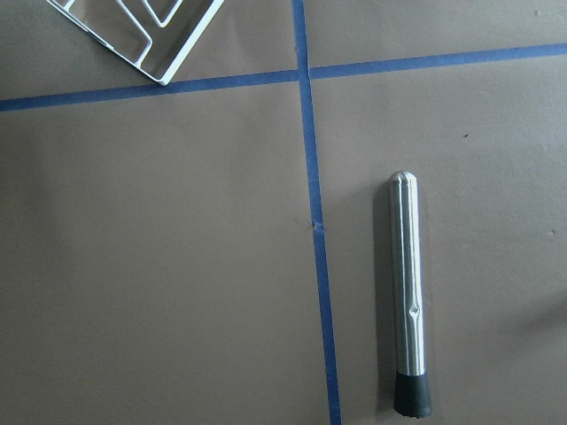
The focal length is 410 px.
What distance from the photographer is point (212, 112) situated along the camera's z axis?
0.36 meters

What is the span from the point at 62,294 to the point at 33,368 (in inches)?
2.96

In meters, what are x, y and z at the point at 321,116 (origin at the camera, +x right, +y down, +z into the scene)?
(0.033, -0.087, 0.362)

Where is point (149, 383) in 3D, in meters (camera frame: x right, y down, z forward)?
(-0.123, 0.154, 0.375)

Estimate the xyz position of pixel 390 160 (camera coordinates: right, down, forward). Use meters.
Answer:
(0.094, -0.048, 0.363)

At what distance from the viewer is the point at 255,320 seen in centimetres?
37.1

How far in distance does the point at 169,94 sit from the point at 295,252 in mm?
179

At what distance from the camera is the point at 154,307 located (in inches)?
14.64

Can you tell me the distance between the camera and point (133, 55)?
1.181 feet

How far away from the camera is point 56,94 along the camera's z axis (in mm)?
364

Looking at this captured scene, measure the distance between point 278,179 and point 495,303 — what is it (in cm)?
22.3

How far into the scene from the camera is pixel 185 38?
0.36 metres

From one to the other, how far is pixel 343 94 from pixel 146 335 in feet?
0.91

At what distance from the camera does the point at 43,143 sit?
366 mm

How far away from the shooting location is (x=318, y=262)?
368 mm

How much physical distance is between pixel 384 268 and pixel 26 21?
38.6cm

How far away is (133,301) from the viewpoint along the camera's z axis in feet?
1.22

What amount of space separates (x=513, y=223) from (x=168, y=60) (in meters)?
0.34
